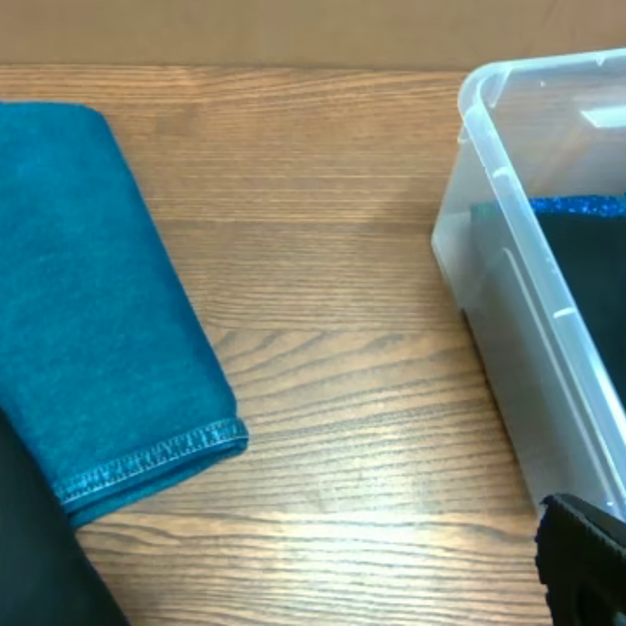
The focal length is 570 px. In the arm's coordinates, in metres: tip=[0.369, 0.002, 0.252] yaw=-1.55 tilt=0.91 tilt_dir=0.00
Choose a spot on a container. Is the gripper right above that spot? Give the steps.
Container: pixel (578, 119)
Going straight down, the gripper lands at: (251, 568)
Error right in the image ≈ 0.194 m
Error up in the image ≈ 0.247 m
Image right, in the arm's axes = (cos(yaw), sin(yaw)) = (cos(-1.55), sin(-1.55)) = (0.021, -1.000)
Image up, in the arm's axes = (-sin(yaw), cos(yaw)) = (1.000, 0.021)
Move = error right * image right + error up * image up = 0.194 * (0.021, -1.000) + 0.247 * (1.000, 0.021) = (0.251, -0.189) m
Goal = tip + move = (0.369, 0.002) + (0.251, -0.189) = (0.620, -0.187) m
Length of the move = sqrt(0.251^2 + (-0.189)^2) = 0.314 m
Lined up (within 0.02 m)? 0.314 >= 0.02, so no
